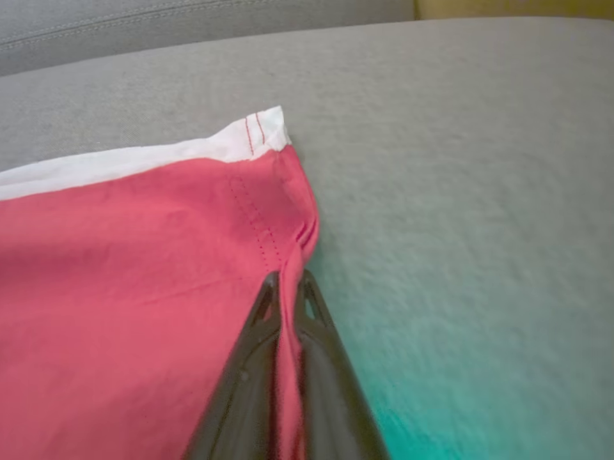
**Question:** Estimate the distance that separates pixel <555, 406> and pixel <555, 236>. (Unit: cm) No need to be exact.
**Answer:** approx. 6 cm

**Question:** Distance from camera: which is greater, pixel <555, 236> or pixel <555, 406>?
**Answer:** pixel <555, 236>

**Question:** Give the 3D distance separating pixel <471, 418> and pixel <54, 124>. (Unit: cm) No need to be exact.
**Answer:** approx. 25 cm

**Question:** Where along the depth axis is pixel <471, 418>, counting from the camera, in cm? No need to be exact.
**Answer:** approx. 9 cm

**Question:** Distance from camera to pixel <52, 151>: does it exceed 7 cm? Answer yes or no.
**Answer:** yes

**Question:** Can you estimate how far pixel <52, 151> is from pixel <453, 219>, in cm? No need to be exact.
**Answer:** approx. 20 cm

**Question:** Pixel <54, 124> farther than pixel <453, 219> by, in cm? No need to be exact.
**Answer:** approx. 5 cm

